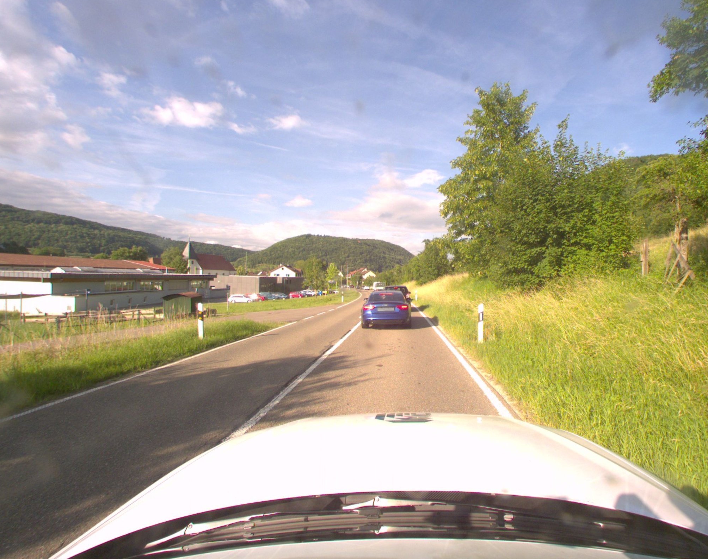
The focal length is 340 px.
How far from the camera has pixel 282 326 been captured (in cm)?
1378

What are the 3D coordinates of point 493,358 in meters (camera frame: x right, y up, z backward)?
(2.76, -1.53, -6.37)

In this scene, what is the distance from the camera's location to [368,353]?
7.79m

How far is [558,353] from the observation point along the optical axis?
5865 millimetres

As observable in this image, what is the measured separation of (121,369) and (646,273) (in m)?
13.9

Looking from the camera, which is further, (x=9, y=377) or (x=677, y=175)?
(x=9, y=377)

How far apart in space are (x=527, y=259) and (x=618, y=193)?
446 centimetres

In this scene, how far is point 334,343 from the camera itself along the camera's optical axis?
9.32m

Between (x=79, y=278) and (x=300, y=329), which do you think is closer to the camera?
(x=300, y=329)

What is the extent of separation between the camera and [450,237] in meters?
25.4

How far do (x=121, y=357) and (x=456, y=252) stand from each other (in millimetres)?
22934

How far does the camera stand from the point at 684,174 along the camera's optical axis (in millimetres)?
4717

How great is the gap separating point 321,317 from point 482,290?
33.3ft

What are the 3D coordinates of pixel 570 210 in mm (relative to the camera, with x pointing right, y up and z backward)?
(9357, 2955, -13624)

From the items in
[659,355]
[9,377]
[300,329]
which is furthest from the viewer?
[300,329]

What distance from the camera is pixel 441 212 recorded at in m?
24.5

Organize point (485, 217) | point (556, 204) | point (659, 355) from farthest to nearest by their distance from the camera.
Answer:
point (485, 217) → point (556, 204) → point (659, 355)

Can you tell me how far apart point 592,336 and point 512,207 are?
458 inches

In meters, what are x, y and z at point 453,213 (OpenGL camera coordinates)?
(6.87, 4.45, -22.56)

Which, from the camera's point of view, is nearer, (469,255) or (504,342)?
(504,342)

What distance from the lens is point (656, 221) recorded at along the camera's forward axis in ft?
85.8

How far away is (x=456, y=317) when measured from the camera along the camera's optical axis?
13090 millimetres

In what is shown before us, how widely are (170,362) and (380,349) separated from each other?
444cm
